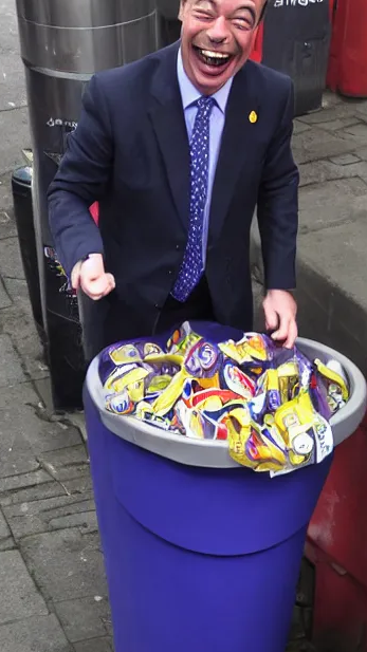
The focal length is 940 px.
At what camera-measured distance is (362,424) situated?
2.59 m

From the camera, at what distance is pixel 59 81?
3764mm

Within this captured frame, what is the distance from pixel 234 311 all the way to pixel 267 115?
505 millimetres

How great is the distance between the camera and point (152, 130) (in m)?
2.25

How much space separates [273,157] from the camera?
7.84ft

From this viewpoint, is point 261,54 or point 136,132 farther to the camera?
point 261,54

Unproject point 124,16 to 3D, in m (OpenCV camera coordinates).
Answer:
(-0.23, -1.18, 3.67)

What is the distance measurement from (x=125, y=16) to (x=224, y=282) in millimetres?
1683

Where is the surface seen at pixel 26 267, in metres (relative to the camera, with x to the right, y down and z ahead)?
(-0.81, -0.30, 4.90)

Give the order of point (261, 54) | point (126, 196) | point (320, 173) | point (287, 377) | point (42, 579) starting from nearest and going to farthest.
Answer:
point (287, 377) < point (126, 196) < point (42, 579) < point (320, 173) < point (261, 54)

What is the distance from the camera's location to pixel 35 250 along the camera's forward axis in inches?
188

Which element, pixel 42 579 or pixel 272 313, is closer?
pixel 272 313

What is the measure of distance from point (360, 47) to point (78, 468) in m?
3.19

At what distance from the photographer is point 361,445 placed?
2624mm

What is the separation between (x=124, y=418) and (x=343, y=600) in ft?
4.65

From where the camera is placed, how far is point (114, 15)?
364 cm

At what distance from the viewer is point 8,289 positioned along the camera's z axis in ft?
18.3

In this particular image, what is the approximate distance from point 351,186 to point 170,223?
1934mm

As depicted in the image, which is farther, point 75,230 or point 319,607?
point 319,607

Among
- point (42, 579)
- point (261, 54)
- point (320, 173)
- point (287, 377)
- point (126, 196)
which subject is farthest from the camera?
point (261, 54)

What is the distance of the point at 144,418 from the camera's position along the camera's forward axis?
186 centimetres

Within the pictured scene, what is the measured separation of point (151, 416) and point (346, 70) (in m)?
4.47

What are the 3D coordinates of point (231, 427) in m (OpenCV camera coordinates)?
(0.09, 0.19, 1.77)
